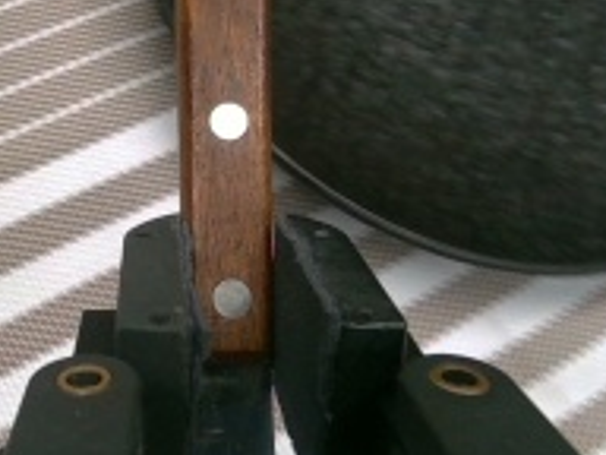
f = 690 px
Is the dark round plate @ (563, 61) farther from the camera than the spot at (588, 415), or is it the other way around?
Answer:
The dark round plate @ (563, 61)
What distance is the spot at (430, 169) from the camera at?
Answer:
193 mm
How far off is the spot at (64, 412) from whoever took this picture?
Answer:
64 mm
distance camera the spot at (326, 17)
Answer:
208 mm
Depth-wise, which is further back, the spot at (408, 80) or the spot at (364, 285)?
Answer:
The spot at (408, 80)
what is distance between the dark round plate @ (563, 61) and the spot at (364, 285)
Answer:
168 mm
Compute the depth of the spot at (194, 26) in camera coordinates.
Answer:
100 mm
